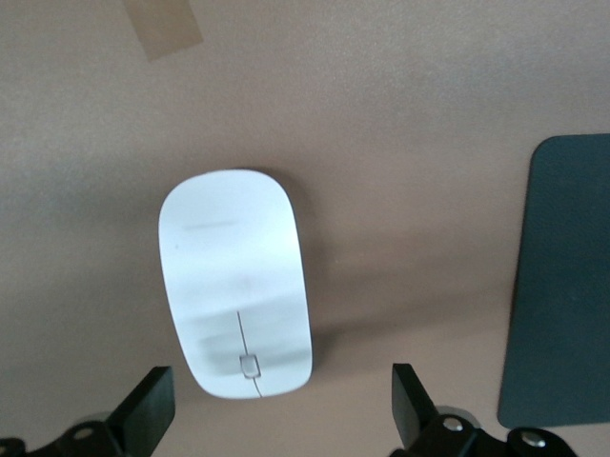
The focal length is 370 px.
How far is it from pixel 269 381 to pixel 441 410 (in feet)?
0.322

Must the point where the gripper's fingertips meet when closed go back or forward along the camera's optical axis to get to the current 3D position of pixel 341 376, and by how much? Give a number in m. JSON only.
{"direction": "forward", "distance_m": 0.031}

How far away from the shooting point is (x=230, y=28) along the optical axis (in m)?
0.145

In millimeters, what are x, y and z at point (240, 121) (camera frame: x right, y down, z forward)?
(-28, -47, 156)

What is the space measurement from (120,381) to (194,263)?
8.7 centimetres

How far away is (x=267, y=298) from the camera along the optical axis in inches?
6.42

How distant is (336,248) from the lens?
17.5cm

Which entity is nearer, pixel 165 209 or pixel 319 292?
pixel 165 209

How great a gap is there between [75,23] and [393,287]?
0.574 ft

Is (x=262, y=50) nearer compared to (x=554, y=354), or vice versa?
(x=262, y=50)

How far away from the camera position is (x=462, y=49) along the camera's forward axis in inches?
5.98

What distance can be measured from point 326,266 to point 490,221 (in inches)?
3.17

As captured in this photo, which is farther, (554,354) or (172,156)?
(554,354)

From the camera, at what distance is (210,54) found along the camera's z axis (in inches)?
5.82

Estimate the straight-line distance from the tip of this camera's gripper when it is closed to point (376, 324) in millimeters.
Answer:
53

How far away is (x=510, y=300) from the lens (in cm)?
18.7

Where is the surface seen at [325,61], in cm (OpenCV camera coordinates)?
(0.7, -7.0, 15.1)

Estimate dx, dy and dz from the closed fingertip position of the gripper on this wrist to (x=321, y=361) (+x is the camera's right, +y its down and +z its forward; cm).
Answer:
(1.7, 0.5, 2.8)

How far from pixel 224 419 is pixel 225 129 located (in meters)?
0.152

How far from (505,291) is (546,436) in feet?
0.331

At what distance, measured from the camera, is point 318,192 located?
167 mm

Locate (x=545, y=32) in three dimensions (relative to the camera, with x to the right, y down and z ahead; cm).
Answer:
(9.8, -8.3, 15.2)

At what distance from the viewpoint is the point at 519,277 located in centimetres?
18.3

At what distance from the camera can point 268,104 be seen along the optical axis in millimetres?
154

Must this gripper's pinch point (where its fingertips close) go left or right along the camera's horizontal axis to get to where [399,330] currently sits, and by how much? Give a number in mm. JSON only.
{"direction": "right", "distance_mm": 57}
